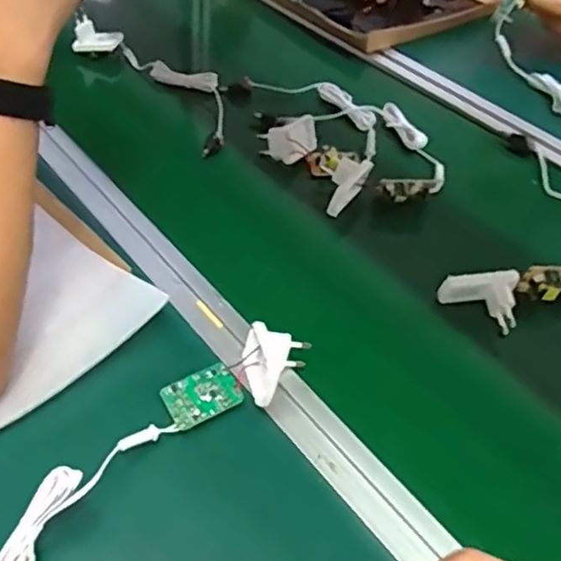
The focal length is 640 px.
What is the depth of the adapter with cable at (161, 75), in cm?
77.6
